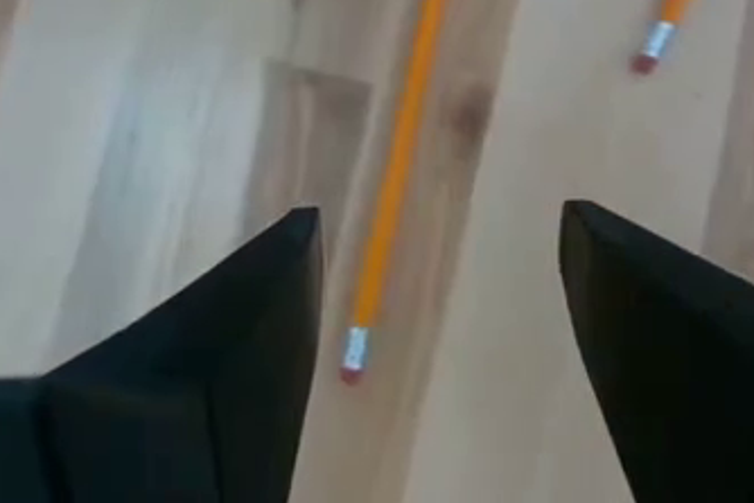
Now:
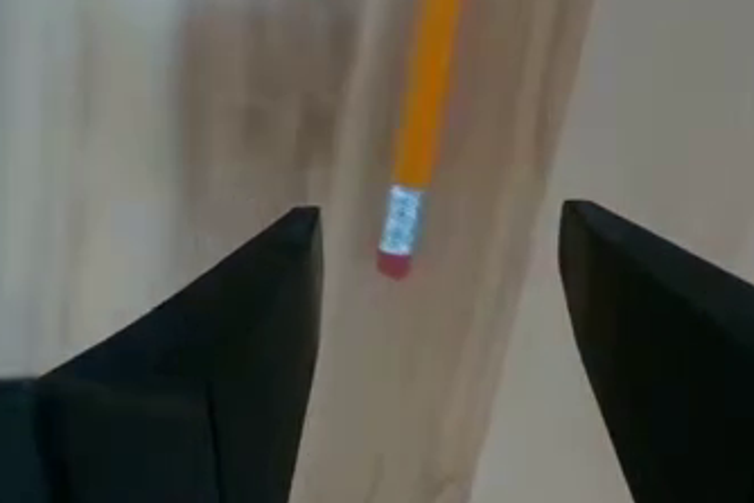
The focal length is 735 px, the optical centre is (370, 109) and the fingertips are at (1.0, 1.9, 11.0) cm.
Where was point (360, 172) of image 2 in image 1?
[334, 318]
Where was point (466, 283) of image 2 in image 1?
[392, 391]
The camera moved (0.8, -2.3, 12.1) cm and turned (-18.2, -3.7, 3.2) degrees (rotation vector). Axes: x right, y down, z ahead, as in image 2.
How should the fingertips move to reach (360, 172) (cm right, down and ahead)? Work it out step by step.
In image 1: (334, 318)
Lens distortion: small
With the camera's turn undone = (334, 318) rotated by (18.2, 3.7, -3.2) degrees = (387, 79)
Disparity in y = 79 - 172 = -93 px
Pixels from centre = 79 - 109 = -30 px
Depth = (focal length * move down - pixels from centre * move ahead) / disparity = (735 * (-2.3) - (-30) * 12.1) / (-93) = (-1690.5 - (-363)) / (-93) = -1327.5 / (-93) = 14.3 cm
Right of the camera = (x - centre x) * depth / focal length = (360 - 370) * 14.3 / 735 = -0.2 cm
Down from the camera = (y - centre y) * depth / focal length = (172 - 109) * 14.3 / 735 = 1.2 cm
From the fingertips = (right, down, depth) - fingertips = (-0.2, 1.2, 14.3) - (1.0, 1.9, 11.0) = (-1.2, -0.7, 3.3) cm
Would the fingertips close on that exact spot? no
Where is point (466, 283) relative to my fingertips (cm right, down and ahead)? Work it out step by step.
In image 1: (392, 391)
Lens distortion: small
With the camera's turn undone = (392, 391) rotated by (18.2, 3.7, -3.2) degrees = (446, 143)
Disparity in y = 143 - 283 = -140 px
Pixels from centre = 143 - 109 = 34 px
Depth = (focal length * move down - pixels from centre * move ahead) / disparity = (735 * (-2.3) - 34 * 12.1) / (-140) = (-1690.5 - 411.4) / (-140) = -2101.9 / (-140) = 15.0 cm
Right of the camera = (x - centre x) * depth / focal length = (466 - 370) * 15.0 / 735 = 2.0 cm
Down from the camera = (y - centre y) * depth / focal length = (283 - 109) * 15.0 / 735 = 3.6 cm
From the fingertips = (right, down, depth) - fingertips = (2.0, 3.6, 15.0) - (1.0, 1.9, 11.0) = (1.0, 1.7, 4.0) cm
Would the fingertips close on that exact spot? no
